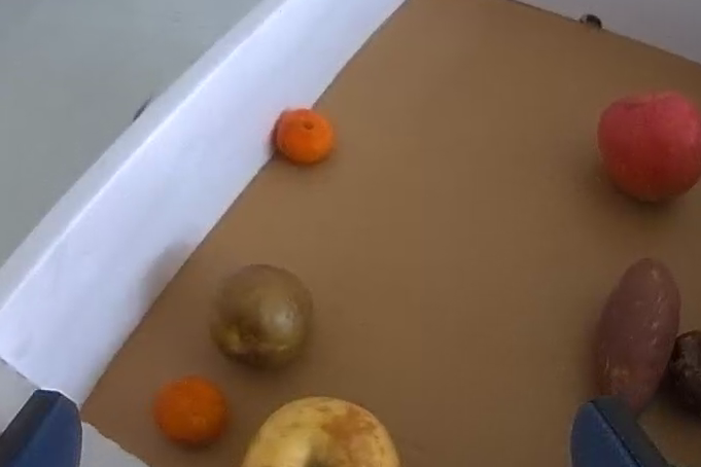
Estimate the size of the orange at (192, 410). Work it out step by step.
Physical size ≈ 3.3 cm
Endpoints: (152, 410), (228, 410)
Size in pixels = 228 − 152 = 76 px
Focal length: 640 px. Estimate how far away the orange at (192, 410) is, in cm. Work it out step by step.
Distance from the camera = focal length × physical size ÷ size in pixels = 640 × 3.3 ÷ 76 = 27.8 cm
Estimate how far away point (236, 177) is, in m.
0.35
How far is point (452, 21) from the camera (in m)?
0.46
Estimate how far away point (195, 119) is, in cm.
29.1
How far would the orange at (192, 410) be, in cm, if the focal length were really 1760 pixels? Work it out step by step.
Distance from the camera = focal length × physical size ÷ size in pixels = 1760 × 3.3 ÷ 76 = 76.4 cm
